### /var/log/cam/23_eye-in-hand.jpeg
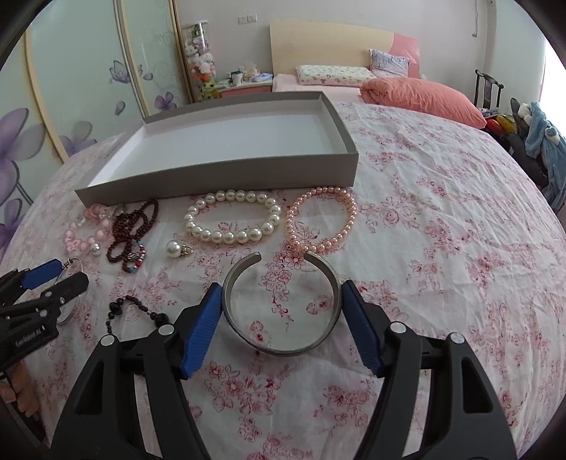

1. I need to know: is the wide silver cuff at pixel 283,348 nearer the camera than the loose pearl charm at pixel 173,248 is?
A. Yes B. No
A.
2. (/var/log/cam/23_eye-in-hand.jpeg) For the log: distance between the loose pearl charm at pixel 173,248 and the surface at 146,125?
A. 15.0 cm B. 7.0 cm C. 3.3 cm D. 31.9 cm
D.
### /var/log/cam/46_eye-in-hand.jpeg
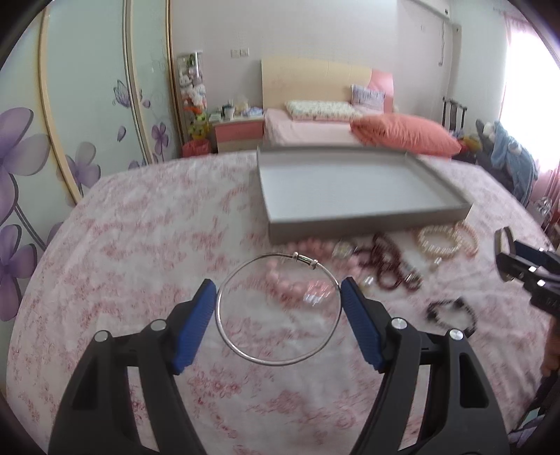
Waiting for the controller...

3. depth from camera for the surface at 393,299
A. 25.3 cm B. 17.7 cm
B.
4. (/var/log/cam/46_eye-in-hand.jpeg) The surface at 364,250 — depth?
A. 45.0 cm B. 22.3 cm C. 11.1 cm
B.
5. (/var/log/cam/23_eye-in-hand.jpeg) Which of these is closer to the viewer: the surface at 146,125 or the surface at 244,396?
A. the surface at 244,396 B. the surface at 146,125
A.
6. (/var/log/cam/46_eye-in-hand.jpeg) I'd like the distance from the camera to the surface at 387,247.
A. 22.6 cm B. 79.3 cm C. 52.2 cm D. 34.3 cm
A.
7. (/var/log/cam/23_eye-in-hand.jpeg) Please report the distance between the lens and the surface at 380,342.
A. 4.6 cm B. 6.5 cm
B.
